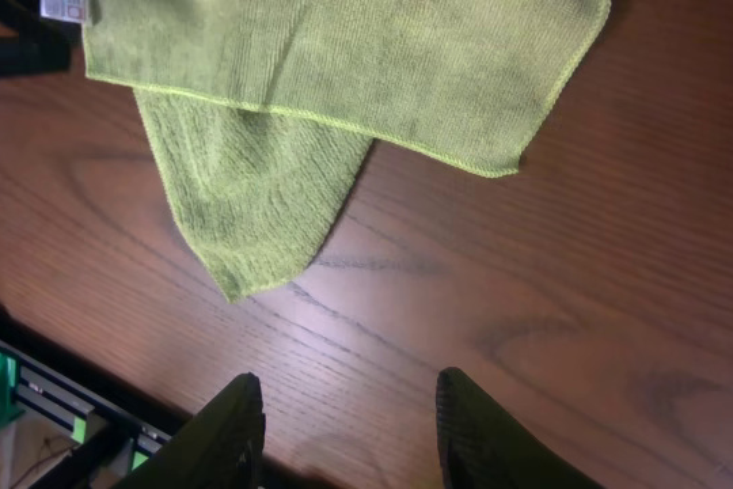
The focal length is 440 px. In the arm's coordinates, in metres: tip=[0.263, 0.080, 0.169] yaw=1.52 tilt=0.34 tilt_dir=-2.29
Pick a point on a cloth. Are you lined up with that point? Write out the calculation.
Cloth: at (433, 75)
Where the gripper would land: (423, 236)
Gap right in the image ≈ 0.002 m
Gap up in the image ≈ 0.090 m
Image right, in the arm's axes = (cos(yaw), sin(yaw)) = (cos(1.52), sin(1.52)) = (0.051, 0.999)
Image up, in the arm's axes = (-sin(yaw), cos(yaw)) = (-0.999, 0.051)
Move = gap right × image right + gap up × image up = 0.002 × (0.051, 0.999) + 0.090 × (-0.999, 0.051) = (-0.090, 0.007) m
Goal = tip + move = (0.263, 0.080) + (-0.090, 0.007) = (0.173, 0.087) m
Distance to move = √((-0.090)² + 0.007²) = 0.090 m
Lined up (within 0.02 m)? 0.090 ≥ 0.02, so no
